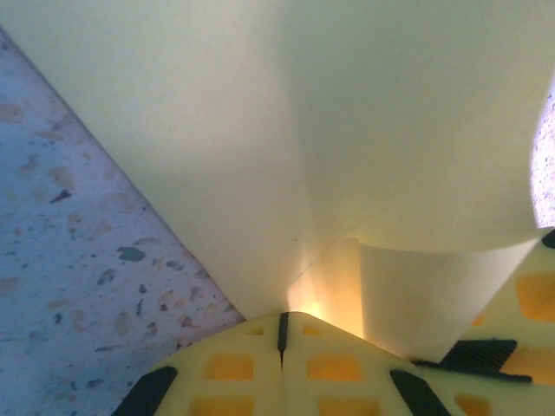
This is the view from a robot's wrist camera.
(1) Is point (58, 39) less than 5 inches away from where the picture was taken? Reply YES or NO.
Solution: YES.
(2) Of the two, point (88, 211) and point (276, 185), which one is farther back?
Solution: point (276, 185)
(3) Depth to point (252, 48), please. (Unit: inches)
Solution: 2.6
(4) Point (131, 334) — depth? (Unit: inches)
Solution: 2.7
